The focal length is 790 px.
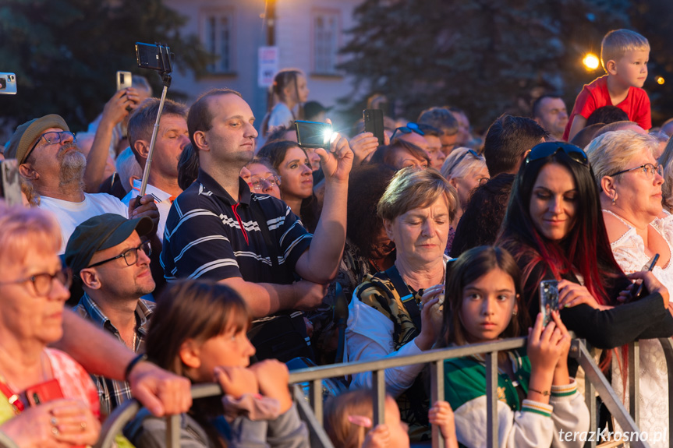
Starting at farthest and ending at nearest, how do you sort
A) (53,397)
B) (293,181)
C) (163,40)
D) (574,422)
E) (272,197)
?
1. (163,40)
2. (293,181)
3. (272,197)
4. (574,422)
5. (53,397)

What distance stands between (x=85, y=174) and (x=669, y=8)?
14.2 m

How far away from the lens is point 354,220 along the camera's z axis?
4.58 m

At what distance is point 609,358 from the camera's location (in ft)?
10.9

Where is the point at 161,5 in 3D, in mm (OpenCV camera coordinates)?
(-4564, -5705, 20750)

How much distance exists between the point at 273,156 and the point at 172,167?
2.60ft

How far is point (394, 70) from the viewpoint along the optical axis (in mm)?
18500

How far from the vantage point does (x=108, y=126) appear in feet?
18.5

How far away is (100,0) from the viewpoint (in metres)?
20.2

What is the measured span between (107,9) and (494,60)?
9.88 meters

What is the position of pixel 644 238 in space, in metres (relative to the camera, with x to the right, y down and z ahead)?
(1.60, 0.08, 4.14)

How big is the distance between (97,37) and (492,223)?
1772 centimetres

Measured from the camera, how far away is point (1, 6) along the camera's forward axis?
1798 centimetres

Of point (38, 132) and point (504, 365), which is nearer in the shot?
point (504, 365)

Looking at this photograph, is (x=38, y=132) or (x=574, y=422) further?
(x=38, y=132)

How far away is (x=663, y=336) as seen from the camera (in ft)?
10.8

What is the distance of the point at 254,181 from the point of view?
5168mm

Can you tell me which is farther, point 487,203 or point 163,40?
point 163,40

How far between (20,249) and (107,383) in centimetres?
110

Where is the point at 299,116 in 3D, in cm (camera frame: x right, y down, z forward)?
(-43, -123, 910)

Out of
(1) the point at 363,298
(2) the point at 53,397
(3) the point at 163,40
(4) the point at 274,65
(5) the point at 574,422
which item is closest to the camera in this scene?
(2) the point at 53,397

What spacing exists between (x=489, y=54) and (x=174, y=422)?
53.6ft

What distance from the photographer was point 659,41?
1641cm
